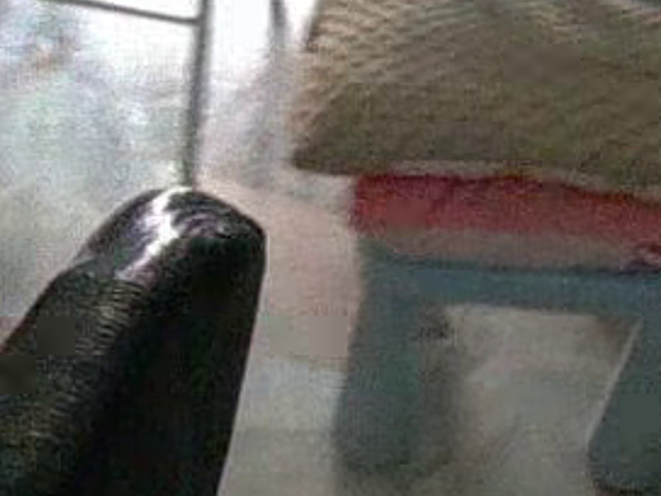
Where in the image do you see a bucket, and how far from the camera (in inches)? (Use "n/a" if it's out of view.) n/a
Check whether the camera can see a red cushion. yes
